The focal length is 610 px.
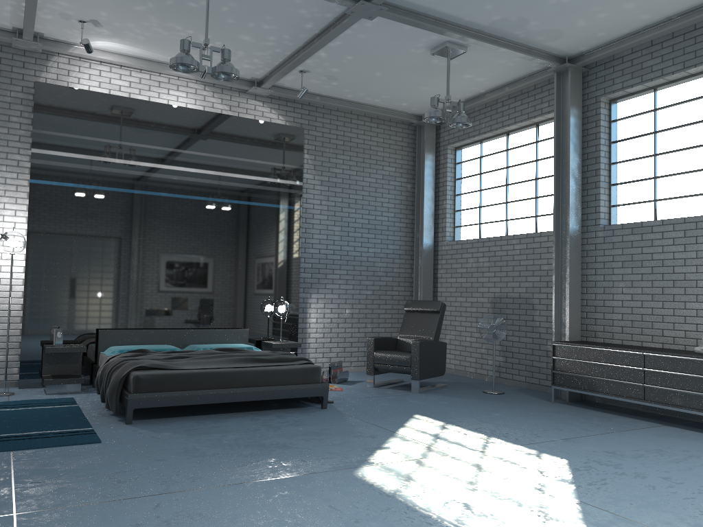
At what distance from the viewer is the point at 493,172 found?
29.0ft

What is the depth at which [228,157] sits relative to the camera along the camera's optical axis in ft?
26.5

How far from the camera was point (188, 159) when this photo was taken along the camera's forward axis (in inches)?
307

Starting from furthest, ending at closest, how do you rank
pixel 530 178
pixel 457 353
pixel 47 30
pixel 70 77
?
1. pixel 457 353
2. pixel 530 178
3. pixel 70 77
4. pixel 47 30

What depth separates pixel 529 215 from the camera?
819 centimetres

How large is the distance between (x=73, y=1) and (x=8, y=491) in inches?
190

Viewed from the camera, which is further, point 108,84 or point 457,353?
point 457,353

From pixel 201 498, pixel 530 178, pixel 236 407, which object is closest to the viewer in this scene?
pixel 201 498

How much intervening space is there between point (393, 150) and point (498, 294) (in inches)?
113

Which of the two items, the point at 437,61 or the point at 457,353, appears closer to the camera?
the point at 437,61

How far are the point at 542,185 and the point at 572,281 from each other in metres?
1.62

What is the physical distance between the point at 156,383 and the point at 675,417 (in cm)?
502

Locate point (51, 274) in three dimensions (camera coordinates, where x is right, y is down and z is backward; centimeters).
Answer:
(-344, 12, -699)

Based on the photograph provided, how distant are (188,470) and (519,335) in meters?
5.25

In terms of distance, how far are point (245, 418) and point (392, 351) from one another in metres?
2.47

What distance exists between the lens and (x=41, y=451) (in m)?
4.24

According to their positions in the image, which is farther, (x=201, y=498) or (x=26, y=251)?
(x=26, y=251)

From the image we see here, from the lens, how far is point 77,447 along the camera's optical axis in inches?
171

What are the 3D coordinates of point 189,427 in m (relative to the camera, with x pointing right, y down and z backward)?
(-1.36, 1.37, -5.10)

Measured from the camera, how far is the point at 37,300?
22.7 ft

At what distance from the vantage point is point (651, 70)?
6.52 m

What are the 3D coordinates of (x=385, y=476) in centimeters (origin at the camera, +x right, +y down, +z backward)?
(21, 135, -384)

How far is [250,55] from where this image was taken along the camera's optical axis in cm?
736
